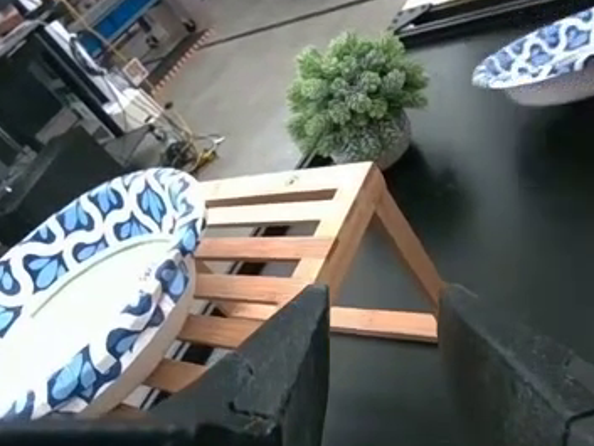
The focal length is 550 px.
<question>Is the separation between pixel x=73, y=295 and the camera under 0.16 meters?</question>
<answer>no</answer>
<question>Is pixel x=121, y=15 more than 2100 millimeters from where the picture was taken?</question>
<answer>yes</answer>
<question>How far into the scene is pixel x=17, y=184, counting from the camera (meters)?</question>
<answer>2.572 meters</answer>
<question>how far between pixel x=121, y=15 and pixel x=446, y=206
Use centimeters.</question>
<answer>477.6 centimeters</answer>
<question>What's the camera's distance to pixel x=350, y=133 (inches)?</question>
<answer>20.9 inches</answer>
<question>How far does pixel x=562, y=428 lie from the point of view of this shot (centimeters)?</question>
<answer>5.7 centimeters</answer>
